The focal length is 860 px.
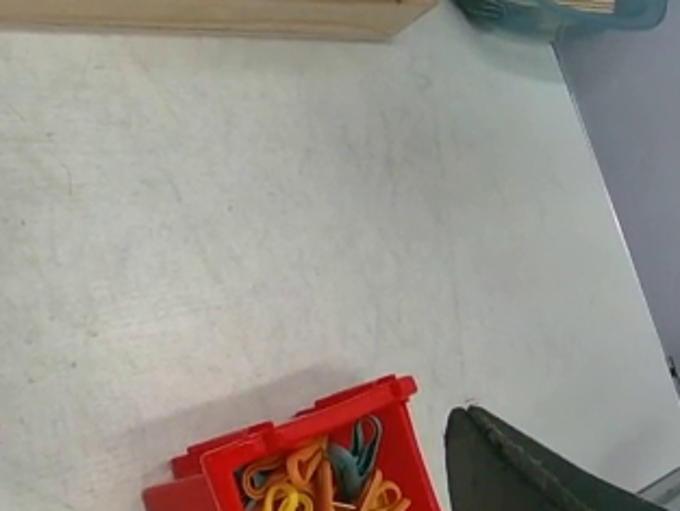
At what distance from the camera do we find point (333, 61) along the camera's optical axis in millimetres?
623

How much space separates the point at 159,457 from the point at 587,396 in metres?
0.407

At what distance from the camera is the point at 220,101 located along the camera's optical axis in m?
0.533

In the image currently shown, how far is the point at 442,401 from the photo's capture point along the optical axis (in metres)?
0.582

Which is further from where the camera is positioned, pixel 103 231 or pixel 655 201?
pixel 655 201

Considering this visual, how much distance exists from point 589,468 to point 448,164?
261 millimetres

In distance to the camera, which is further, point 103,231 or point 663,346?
point 663,346

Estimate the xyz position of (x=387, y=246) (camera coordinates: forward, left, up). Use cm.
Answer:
(59.6, -3.1, 0.5)

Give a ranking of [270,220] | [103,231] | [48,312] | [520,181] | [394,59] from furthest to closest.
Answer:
[520,181] > [394,59] > [270,220] > [103,231] > [48,312]

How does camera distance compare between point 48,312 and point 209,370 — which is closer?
point 48,312

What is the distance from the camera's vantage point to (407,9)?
0.640 m

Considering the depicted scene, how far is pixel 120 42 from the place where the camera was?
1.618 feet

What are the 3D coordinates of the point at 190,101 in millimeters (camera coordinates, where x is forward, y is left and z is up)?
(515, 91, 92)

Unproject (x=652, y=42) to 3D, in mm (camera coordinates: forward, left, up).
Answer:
(873, -299, 203)

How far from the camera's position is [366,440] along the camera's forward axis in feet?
1.537

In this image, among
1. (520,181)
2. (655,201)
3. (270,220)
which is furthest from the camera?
(655,201)

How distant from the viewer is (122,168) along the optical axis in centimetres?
46.4

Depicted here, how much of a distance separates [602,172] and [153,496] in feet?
2.148

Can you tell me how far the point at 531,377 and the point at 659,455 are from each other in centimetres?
17.9

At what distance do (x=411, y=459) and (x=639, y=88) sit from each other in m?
0.549

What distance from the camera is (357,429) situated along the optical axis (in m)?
0.467

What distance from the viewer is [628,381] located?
0.756 m

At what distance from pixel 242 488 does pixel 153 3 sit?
273 mm
